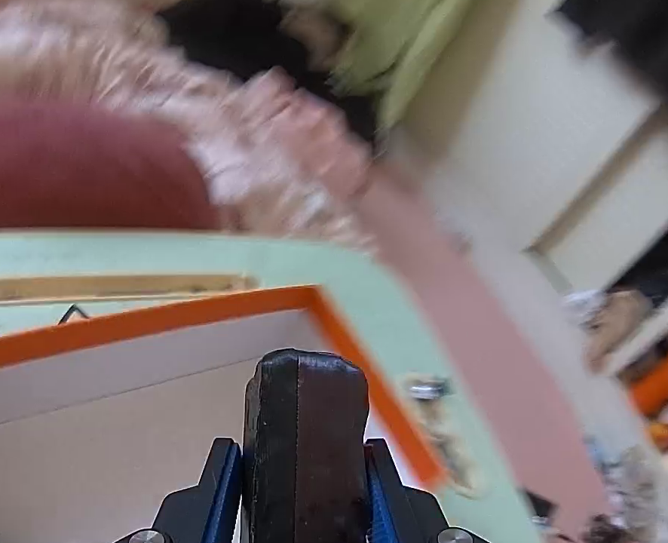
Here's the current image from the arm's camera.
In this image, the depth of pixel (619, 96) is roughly 0.74 m.
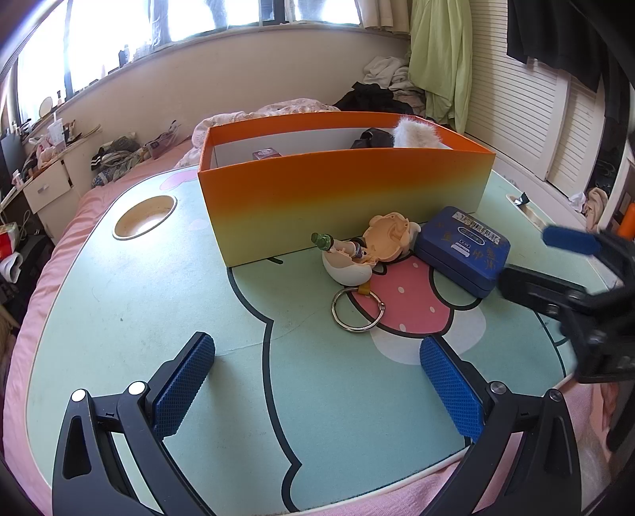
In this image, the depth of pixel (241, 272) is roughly 0.15 m.
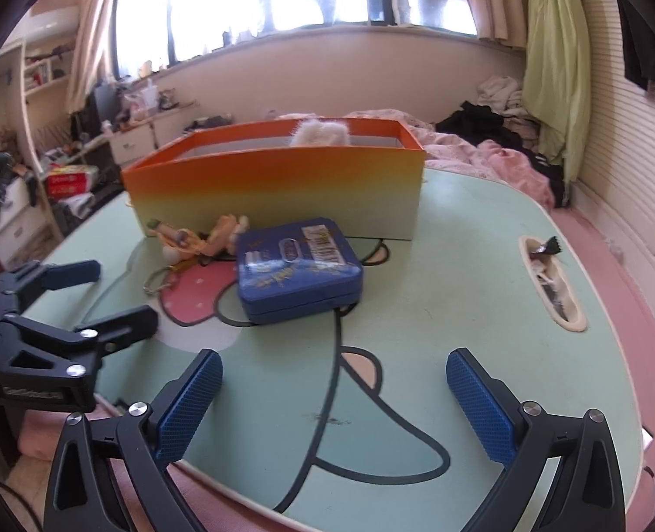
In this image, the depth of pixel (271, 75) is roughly 1.13 m.
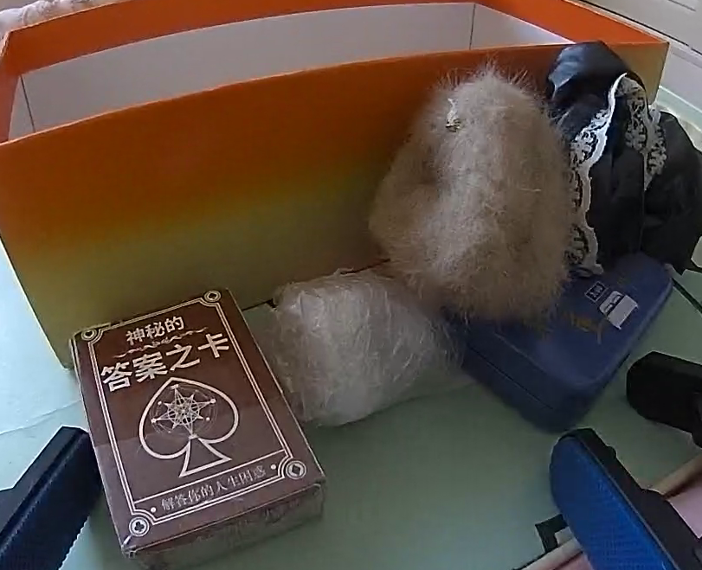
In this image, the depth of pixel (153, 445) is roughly 0.09 m.
